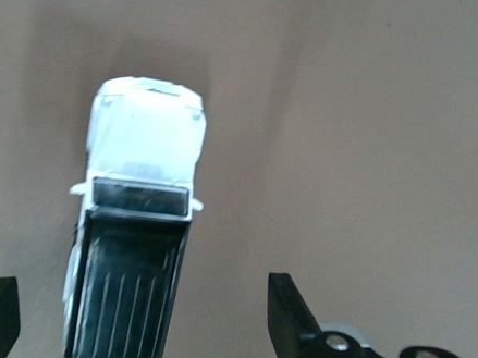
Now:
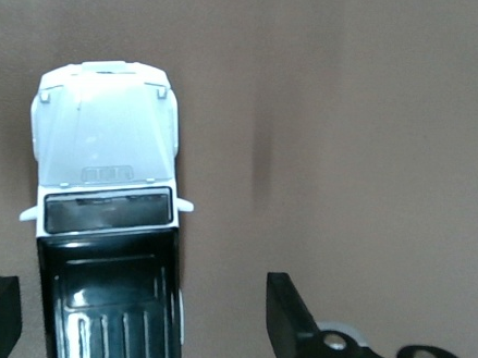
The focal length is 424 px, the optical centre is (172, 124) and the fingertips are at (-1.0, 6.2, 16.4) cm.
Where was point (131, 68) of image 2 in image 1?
[176, 89]
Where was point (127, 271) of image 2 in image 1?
[147, 246]
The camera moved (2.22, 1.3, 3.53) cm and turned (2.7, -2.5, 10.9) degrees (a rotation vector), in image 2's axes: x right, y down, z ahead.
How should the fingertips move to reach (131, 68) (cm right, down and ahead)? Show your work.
Same point in image 1: (176, 89)
Lens distortion: small
Corrected for the turn = (176, 89) rotated by (-2.7, 2.5, -10.9) degrees = (190, 107)
Shift in x = 190 - 131 = 59 px
Pixels from centre = 190 - 172 = 18 px
Depth = (focal length * move right - pixels from centre * move ahead) / shift = (424 * 2.22 - 18 * 3.53) / 59 = (941.28 - 63.54) / 59 = 877.74 / 59 = 14.9 cm
Right of the camera = (x - centre x) * depth / focal length = (131 - 172) * 14.9 / 424 = -1.4 cm
Down from the camera = (y - centre y) * depth / focal length = (68 - 124) * 14.9 / 424 = -2.0 cm
Offset = (right, down, depth) - fingertips = (-1.4, -2.0, 14.9) - (-1.0, 6.2, 16.4) = (-0.4, -8.2, -1.5) cm
Between the fingers? no
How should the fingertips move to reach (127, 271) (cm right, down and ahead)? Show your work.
Same point in image 1: (147, 246)
Lens distortion: small
Corrected for the turn = (147, 246) rotated by (-2.7, 2.5, -10.9) degrees = (191, 269)
Shift in x = 191 - 127 = 64 px
Pixels from centre = 191 - 172 = 19 px
Depth = (focal length * move right - pixels from centre * move ahead) / shift = (424 * 2.22 - 19 * 3.53) / 64 = (941.28 - 67.07) / 64 = 874.21 / 64 = 13.7 cm
Right of the camera = (x - centre x) * depth / focal length = (127 - 172) * 13.7 / 424 = -1.5 cm
Down from the camera = (y - centre y) * depth / focal length = (271 - 124) * 13.7 / 424 = 4.7 cm
Offset = (right, down, depth) - fingertips = (-1.5, 4.7, 13.7) - (-1.0, 6.2, 16.4) = (-0.5, -1.5, -2.7) cm
Between the fingers? maybe
